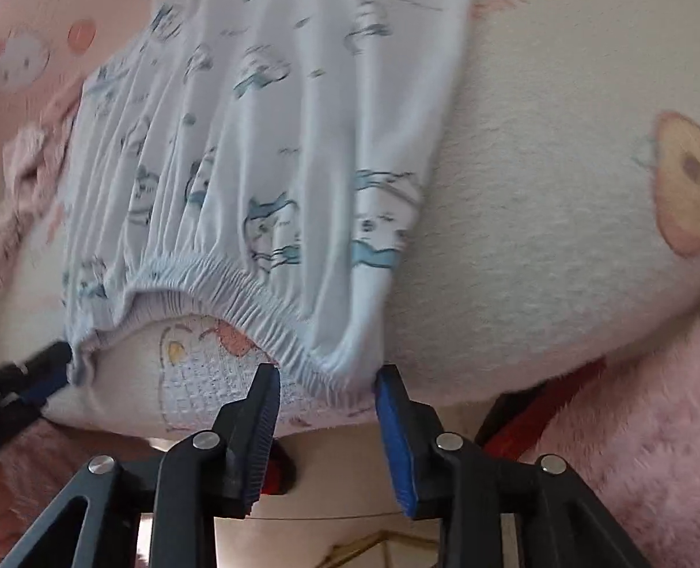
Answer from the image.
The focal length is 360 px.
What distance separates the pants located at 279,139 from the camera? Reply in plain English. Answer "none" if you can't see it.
The pants located at 279,139 sits about 15.1 centimeters away.

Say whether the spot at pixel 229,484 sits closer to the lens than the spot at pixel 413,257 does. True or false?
True

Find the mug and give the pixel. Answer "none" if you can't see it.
none

